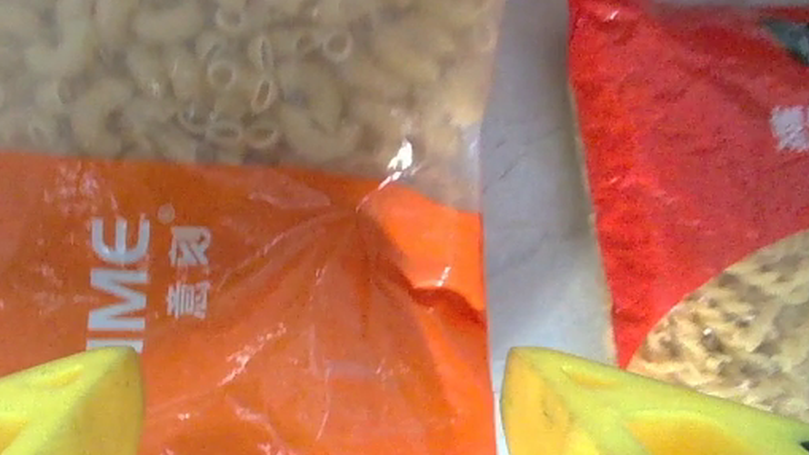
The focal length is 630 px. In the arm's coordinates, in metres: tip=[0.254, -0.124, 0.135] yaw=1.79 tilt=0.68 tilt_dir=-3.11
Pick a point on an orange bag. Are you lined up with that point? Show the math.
Orange bag: pixel (234, 161)
Where the gripper would land if lowered straight down: (275, 335)
Error right in the picture ≈ -0.013 m
Error up in the picture ≈ 0.048 m
Picture right, in the arm's axes = (cos(yaw), sin(yaw)) = (cos(1.79), sin(1.79)) = (-0.217, 0.976)
Picture up, in the arm's axes = (-sin(yaw), cos(yaw)) = (-0.976, -0.217)
Move = error right × picture right + error up × picture up = -0.013 × (-0.217, 0.976) + 0.048 × (-0.976, -0.217) = (-0.044, -0.023) m
Target = tip + move = (0.254, -0.124) + (-0.044, -0.023) = (0.210, -0.147) m
Length of the move = √((-0.044)² + (-0.023)²) = 0.050 m
Lined up (within 0.02 m)? 0.050 ≥ 0.02, so no
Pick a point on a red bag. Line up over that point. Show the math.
Red bag: pixel (725, 209)
Where the gripper would land if lowered straight down: (275, 335)
Error right in the picture ≈ 0.131 m
Error up in the picture ≈ 0.034 m
Picture right, in the arm's axes = (cos(yaw), sin(yaw)) = (cos(1.79), sin(1.79)) = (-0.217, 0.976)
Picture up, in the arm's axes = (-sin(yaw), cos(yaw)) = (-0.976, -0.217)
Move = error right × picture right + error up × picture up = 0.131 × (-0.217, 0.976) + 0.034 × (-0.976, -0.217) = (-0.062, 0.120) m
Target = tip + move = (0.254, -0.124) + (-0.062, 0.120) = (0.192, -0.004) m
Length of the move = √((-0.062)² + 0.120²) = 0.135 m
Lined up to begin with (within 0.02 m)? 0.135 ≥ 0.02, so no
